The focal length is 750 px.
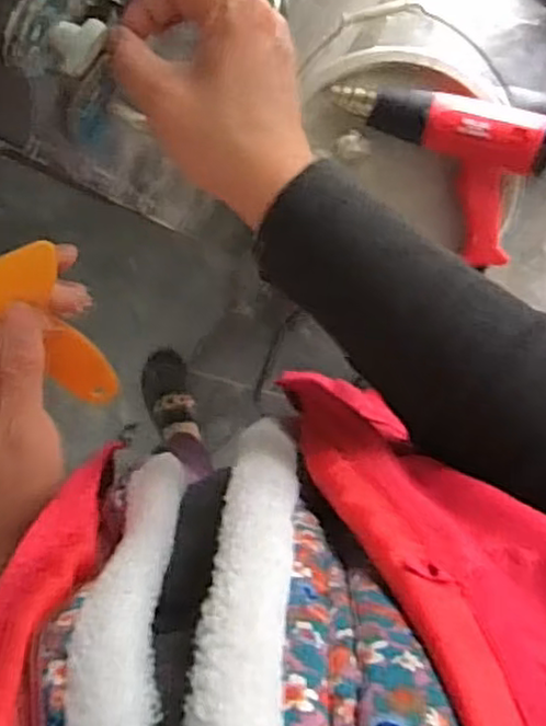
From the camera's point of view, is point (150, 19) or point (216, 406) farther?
point (216, 406)

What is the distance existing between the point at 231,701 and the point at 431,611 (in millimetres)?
65

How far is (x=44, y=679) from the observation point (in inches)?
8.51

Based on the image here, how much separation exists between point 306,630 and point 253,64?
24.1 cm

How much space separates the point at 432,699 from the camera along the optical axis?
196 mm

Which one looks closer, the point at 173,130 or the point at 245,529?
the point at 245,529

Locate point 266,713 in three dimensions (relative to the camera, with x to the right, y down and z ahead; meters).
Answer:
(-0.003, 0.086, 0.192)

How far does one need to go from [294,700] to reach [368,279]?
0.605ft

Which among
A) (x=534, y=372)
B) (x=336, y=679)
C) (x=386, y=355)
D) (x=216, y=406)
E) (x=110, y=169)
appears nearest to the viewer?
(x=336, y=679)

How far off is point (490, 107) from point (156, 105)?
2.573 feet

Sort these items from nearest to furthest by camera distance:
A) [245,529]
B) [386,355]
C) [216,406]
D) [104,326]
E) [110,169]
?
[245,529] → [386,355] → [110,169] → [216,406] → [104,326]

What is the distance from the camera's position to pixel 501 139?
0.995 m

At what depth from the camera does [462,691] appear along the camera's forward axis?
0.198m

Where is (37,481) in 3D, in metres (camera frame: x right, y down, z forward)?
(-0.110, 0.055, 0.340)

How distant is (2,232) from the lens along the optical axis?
1679mm

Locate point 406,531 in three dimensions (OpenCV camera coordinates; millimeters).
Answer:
(44, 57, 268)

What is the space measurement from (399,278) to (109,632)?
186 mm

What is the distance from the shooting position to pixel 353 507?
0.958 ft

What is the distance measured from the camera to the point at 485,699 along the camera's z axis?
0.198 m

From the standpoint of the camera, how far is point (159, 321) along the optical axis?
1.728 m

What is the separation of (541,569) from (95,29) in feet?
0.876

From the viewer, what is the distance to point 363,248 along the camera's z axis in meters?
0.329

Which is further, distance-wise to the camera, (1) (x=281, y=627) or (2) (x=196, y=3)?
(2) (x=196, y=3)
